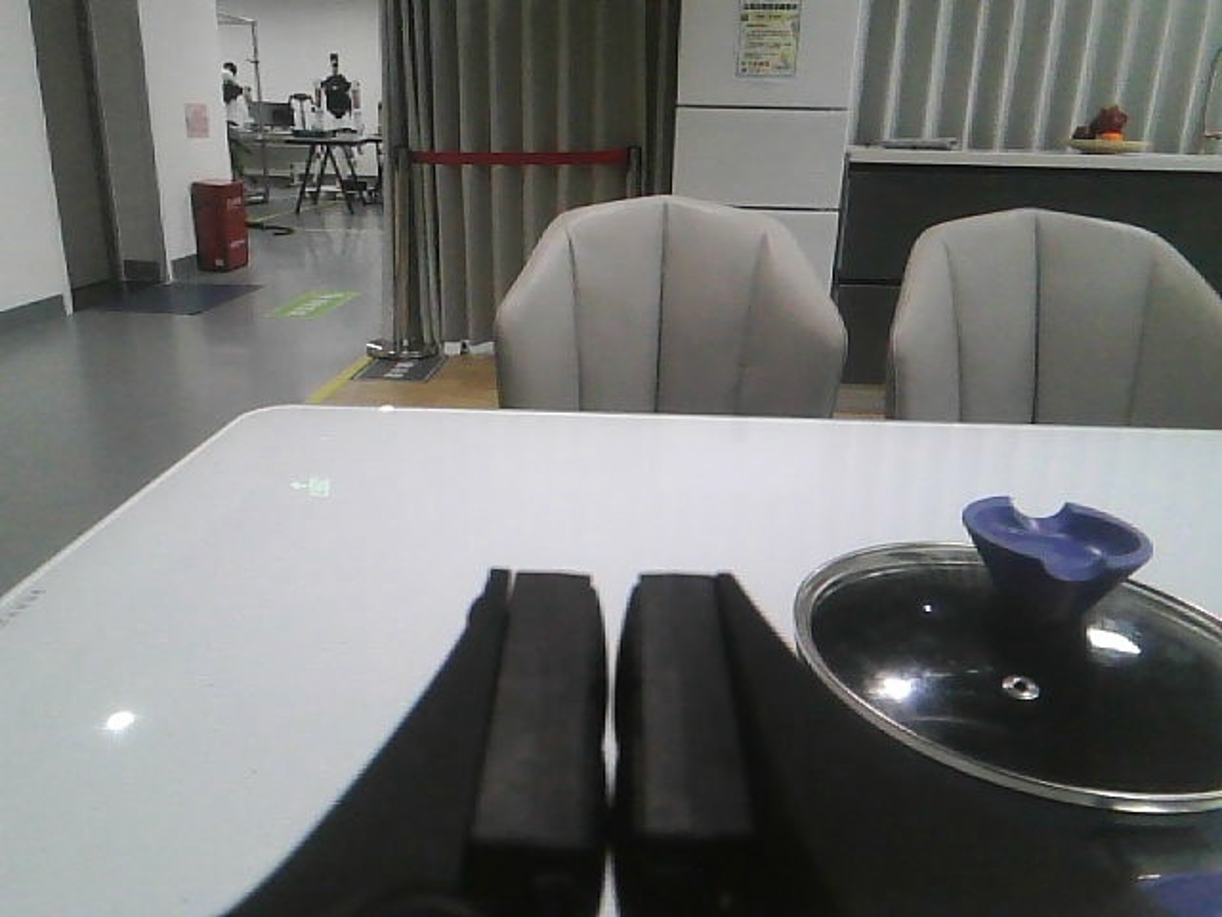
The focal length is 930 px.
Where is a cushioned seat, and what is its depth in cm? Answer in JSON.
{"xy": [652, 304], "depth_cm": 136.2}
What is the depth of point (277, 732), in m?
0.43
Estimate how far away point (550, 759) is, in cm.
8.3
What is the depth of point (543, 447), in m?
0.80
